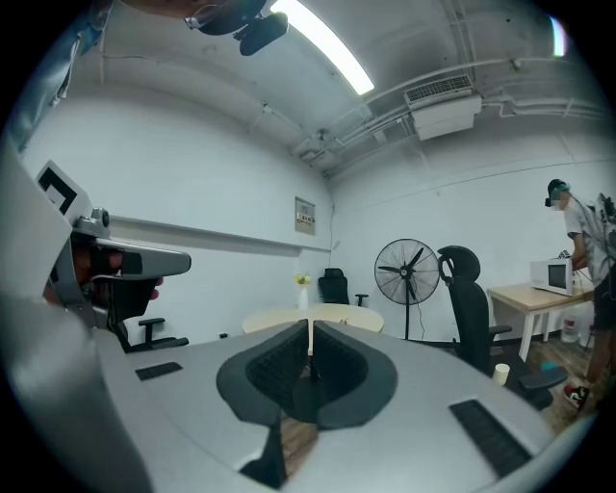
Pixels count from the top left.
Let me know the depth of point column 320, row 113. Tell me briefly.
It's roughly 1.63 m from the lens.
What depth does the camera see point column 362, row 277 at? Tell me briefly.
2.30 m.
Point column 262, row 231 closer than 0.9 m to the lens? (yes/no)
No.
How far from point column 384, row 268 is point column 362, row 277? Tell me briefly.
approx 0.59 m
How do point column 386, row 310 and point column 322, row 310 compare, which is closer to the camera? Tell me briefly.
Point column 322, row 310 is closer.
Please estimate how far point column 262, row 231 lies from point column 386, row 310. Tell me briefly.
Looks like 2.09 m.
